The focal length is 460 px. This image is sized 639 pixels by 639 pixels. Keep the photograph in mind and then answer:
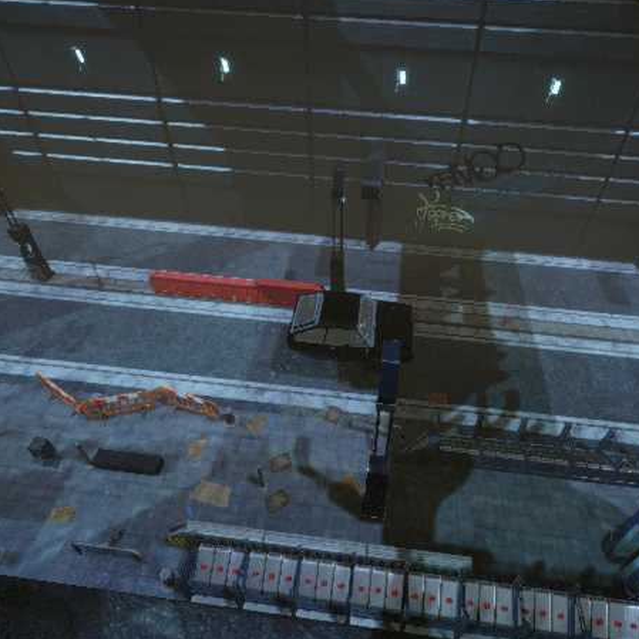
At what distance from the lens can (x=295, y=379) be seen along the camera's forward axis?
50.8 ft

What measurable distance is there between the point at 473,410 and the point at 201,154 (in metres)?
14.8

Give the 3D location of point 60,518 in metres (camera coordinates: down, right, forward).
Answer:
(4.96, -6.48, 12.71)

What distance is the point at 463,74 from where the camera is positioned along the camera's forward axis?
599 inches

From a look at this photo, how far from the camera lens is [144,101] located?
1808 centimetres

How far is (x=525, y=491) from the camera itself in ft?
40.9

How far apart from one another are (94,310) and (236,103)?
9.65m

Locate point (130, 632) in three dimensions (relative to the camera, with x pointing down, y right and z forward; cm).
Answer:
(709, -426, 1159)

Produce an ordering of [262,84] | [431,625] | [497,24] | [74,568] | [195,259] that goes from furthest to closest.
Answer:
[195,259] > [262,84] > [497,24] > [74,568] > [431,625]

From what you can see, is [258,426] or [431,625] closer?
[431,625]

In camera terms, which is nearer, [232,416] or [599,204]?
[232,416]

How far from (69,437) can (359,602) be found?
9.38 m

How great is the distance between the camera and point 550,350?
52.0 feet

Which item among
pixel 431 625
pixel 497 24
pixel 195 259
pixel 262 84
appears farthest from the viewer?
pixel 195 259

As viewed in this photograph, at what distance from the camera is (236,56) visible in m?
16.3

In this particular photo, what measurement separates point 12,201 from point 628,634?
28.4 meters

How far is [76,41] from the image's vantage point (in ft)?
56.2

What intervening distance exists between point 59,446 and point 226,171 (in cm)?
1190

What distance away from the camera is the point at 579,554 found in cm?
1134

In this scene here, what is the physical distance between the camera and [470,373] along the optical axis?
1532cm

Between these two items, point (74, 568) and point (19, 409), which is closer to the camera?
point (74, 568)

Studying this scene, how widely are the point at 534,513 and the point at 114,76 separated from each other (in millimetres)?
20819

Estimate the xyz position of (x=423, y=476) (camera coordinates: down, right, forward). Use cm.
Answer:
(431, 295, 1295)
